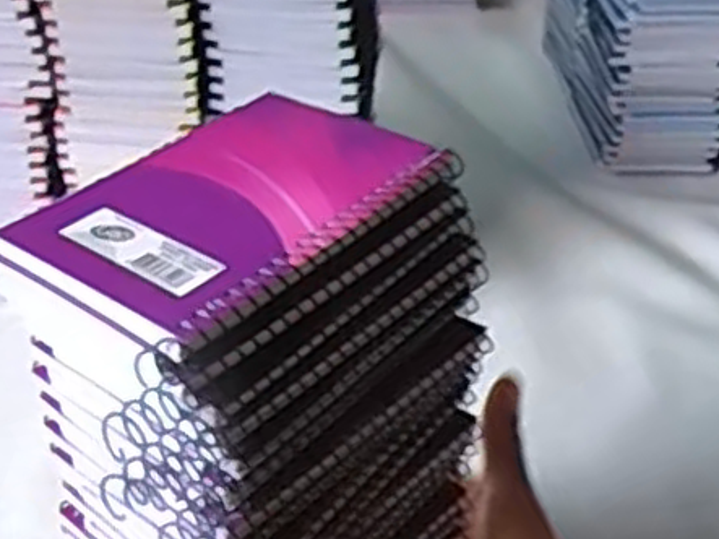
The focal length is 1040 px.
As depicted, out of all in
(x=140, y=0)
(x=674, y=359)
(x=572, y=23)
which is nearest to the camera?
(x=140, y=0)

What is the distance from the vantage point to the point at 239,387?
286mm

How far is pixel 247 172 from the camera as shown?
13.16 inches

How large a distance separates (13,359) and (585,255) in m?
0.418

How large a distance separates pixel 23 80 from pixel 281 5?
6.63 inches

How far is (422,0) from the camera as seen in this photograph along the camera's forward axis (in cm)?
117.4

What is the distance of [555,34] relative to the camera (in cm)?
102.5

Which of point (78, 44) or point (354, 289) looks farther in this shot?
point (78, 44)

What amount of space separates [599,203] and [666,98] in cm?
11.3

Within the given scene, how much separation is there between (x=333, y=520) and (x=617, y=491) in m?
0.321

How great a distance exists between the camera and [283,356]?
29.7 centimetres

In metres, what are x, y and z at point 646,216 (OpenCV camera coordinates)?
(0.220, -0.042, 0.844)

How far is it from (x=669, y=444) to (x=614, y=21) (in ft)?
1.147

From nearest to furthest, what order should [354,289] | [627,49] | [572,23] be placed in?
[354,289]
[627,49]
[572,23]

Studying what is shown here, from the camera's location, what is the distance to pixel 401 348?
1.149 ft

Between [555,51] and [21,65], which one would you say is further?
[555,51]

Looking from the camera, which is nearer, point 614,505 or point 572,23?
point 614,505

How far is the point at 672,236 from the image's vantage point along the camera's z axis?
82.9 centimetres

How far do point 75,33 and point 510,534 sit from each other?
1.223 feet

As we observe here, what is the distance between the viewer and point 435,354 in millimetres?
368

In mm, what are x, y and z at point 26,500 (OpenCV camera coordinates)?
(-187, 131, 576)

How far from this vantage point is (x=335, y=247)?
0.308 meters

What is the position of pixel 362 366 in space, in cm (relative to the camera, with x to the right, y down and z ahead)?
(0.1, 3.1, 33.6)
